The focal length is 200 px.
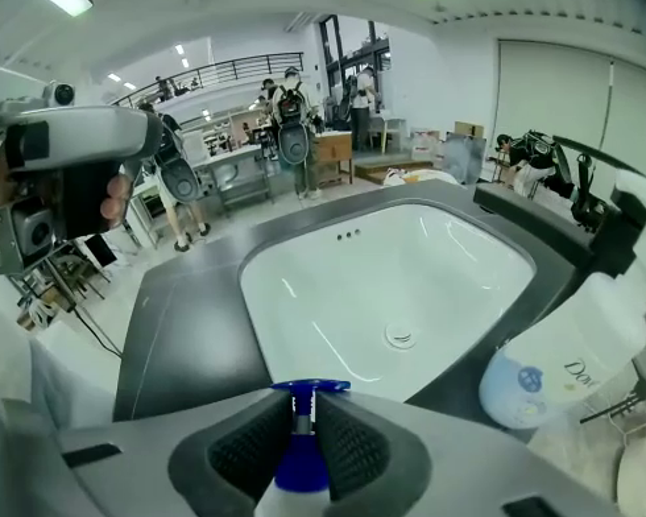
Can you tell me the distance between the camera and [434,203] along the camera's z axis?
0.442m

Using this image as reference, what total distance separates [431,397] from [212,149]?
4428mm

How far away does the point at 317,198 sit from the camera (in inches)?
110.70

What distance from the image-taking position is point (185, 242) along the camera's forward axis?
79.57 inches

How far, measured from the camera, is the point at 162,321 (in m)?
0.217

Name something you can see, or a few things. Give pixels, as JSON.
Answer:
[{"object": "small bottle", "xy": [295, 476]}]

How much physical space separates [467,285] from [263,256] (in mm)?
375

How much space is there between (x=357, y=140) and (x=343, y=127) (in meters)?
0.400

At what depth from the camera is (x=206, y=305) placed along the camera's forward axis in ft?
0.783

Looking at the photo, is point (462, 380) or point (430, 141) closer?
point (462, 380)

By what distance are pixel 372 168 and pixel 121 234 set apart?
3859 millimetres

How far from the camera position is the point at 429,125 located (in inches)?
138.61

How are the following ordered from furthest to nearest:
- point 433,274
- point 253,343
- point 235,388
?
1. point 433,274
2. point 253,343
3. point 235,388

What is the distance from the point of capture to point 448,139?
3.095 m

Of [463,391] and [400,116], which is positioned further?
[400,116]

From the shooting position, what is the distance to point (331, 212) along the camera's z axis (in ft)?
1.397

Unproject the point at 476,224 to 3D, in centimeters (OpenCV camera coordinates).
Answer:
(31.1, -7.7, 36.3)

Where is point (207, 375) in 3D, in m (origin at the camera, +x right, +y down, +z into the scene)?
(-0.117, 0.116, 0.160)
